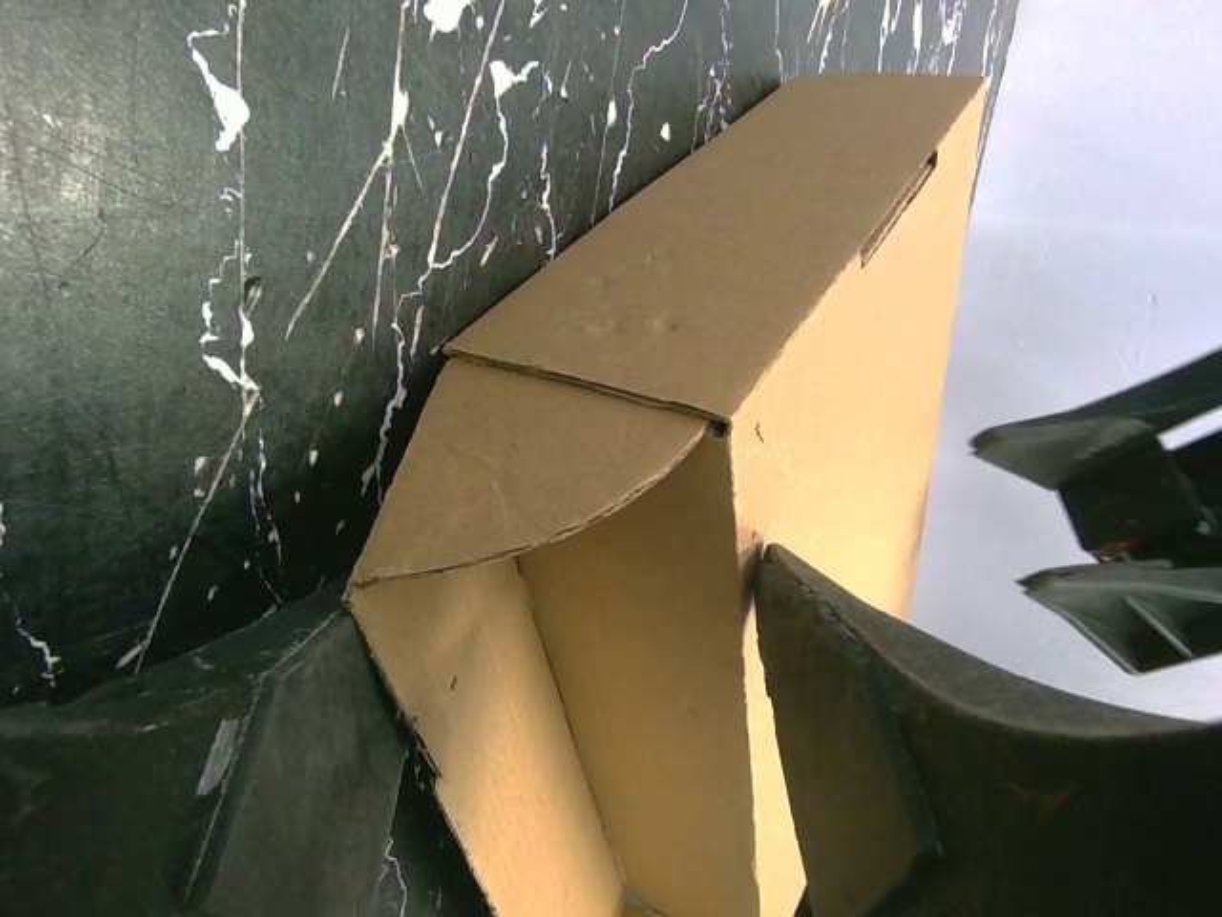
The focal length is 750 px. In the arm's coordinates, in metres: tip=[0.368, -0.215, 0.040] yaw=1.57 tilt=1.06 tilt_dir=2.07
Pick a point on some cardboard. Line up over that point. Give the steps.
Cardboard: at (711, 386)
Where the gripper would land: (587, 558)
Error right in the picture ~ -0.002 m
Error up in the picture ~ 0.042 m
Picture right, in the arm's axes = (cos(yaw), sin(yaw)) = (cos(1.57), sin(1.57)) = (0.001, 1.000)
Picture up, in the arm's axes = (-sin(yaw), cos(yaw)) = (-1.000, 0.001)
Move = error right * picture right + error up * picture up = -0.002 * (0.001, 1.000) + 0.042 * (-1.000, 0.001) = (-0.042, -0.002) m
Goal = tip + move = (0.368, -0.215) + (-0.042, -0.002) = (0.326, -0.217) m
Length of the move = sqrt((-0.042)**2 + (-0.002)**2) = 0.042 m
Lined up already (within 0.02 m)? 0.042 >= 0.02, so no
